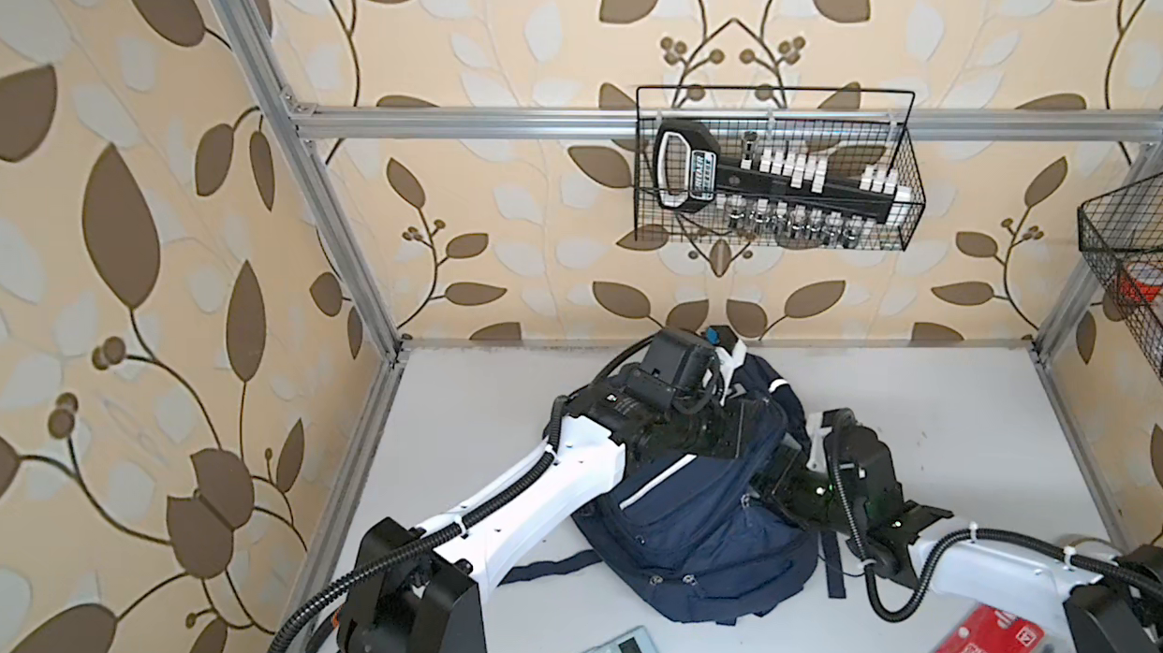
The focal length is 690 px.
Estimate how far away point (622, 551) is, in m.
0.921
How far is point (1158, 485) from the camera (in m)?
0.990
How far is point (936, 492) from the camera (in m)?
1.039
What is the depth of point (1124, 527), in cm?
104.7
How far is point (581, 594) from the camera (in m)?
0.952
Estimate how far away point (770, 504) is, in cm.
81.8
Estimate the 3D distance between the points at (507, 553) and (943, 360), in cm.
95.8
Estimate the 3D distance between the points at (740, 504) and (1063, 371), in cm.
76.7
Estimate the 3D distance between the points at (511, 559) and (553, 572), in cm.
45.3
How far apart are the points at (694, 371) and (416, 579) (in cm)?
30.7
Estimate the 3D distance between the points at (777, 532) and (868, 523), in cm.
18.0
